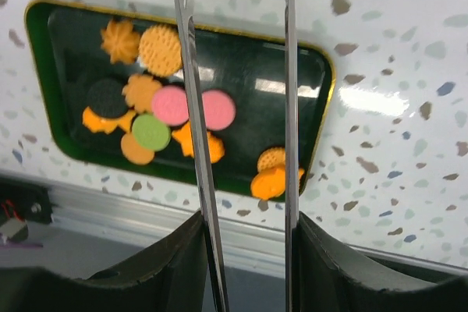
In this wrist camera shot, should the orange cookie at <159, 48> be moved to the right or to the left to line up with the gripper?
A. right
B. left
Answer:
A
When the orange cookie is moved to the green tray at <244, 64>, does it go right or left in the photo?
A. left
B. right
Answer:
B
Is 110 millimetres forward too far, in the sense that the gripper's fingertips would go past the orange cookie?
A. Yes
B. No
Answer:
B
